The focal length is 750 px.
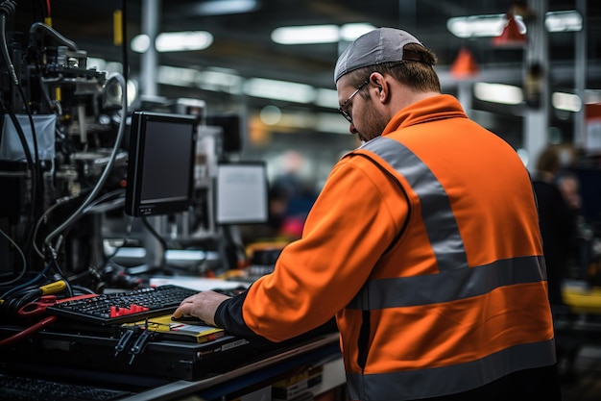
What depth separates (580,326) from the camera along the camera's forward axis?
418 centimetres

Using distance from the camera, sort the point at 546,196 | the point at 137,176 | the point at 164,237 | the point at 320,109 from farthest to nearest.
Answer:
1. the point at 320,109
2. the point at 546,196
3. the point at 164,237
4. the point at 137,176

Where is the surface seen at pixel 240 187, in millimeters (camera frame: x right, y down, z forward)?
(-271, -56, 3389)

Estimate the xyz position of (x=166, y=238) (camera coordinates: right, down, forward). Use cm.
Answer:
(-57, 16, 320)

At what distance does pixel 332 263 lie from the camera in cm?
142

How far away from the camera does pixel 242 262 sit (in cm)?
330

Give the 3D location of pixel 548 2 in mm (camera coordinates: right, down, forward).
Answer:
(2659, -2119, 8031)

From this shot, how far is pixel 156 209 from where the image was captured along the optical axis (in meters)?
2.32

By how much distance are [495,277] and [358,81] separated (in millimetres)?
511

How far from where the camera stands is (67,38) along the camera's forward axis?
7.55 feet

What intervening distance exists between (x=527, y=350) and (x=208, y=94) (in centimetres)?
871

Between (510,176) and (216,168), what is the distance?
1.87 meters

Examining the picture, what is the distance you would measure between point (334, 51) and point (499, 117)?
328 centimetres

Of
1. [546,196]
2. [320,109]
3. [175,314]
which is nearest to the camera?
[175,314]

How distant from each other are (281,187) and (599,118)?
444cm

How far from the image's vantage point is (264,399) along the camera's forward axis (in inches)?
76.2

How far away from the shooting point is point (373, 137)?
1667mm

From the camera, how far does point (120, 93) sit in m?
2.49

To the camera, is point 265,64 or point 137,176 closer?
point 137,176

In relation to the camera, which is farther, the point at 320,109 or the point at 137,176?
the point at 320,109

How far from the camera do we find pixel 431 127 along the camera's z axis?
1.54 metres

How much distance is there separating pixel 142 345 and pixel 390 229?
0.57 m

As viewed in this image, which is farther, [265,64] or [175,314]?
[265,64]
